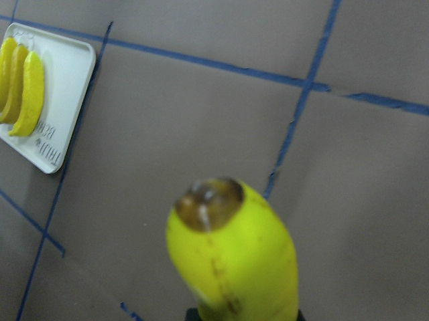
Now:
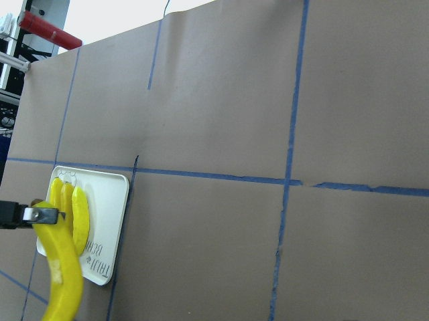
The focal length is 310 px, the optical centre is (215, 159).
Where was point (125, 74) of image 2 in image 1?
out of view
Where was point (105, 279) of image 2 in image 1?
[53, 167]
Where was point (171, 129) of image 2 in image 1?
out of view
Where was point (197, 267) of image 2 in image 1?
[164, 173]
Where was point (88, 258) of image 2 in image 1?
[38, 140]
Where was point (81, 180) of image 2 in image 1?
[39, 45]
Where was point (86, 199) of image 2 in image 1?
[42, 69]
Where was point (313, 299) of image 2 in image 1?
[303, 240]
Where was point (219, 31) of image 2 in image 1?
out of view
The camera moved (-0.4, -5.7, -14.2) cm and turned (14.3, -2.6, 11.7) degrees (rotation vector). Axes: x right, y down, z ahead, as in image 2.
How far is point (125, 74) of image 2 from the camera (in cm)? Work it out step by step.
Match in image 1: out of view, so can't triangulate
Estimated depth ~ 86.3 cm
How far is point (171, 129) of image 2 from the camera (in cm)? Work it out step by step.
Match in image 1: out of view, so can't triangulate
Estimated depth ~ 71.1 cm
